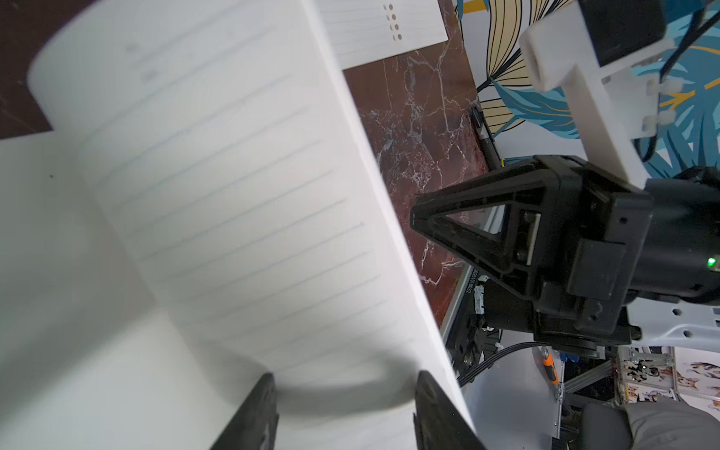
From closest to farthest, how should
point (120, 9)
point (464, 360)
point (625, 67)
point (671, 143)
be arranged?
point (120, 9)
point (625, 67)
point (464, 360)
point (671, 143)

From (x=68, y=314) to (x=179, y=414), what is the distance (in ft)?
0.218

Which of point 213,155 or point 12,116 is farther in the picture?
point 12,116

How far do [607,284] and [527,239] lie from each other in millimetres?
41

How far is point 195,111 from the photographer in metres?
0.061

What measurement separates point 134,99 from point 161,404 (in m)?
0.135

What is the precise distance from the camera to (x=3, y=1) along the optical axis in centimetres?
10.2

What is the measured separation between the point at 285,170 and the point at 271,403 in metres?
0.066

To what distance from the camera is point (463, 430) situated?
0.231ft

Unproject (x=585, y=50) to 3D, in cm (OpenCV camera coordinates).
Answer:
(10.3, -7.5, 13.6)

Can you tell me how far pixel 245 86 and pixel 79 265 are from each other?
4.52 inches

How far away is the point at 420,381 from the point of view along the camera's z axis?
3.52 inches

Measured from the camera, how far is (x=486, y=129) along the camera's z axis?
1.602 feet

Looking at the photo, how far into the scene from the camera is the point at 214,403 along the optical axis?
0.150 meters

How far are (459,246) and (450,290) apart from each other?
197 mm

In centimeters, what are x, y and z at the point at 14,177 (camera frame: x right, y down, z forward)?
(-13.0, -1.7, 10.1)

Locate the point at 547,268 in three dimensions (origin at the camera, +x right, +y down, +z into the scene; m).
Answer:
(0.100, 0.021, 0.161)

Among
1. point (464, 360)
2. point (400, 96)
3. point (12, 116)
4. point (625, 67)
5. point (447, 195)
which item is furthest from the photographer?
point (464, 360)

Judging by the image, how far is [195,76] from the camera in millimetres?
58

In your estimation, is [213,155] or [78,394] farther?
[78,394]

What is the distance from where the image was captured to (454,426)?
0.072m

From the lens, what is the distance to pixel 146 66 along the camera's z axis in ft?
0.189

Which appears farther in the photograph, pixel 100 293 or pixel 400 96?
pixel 400 96
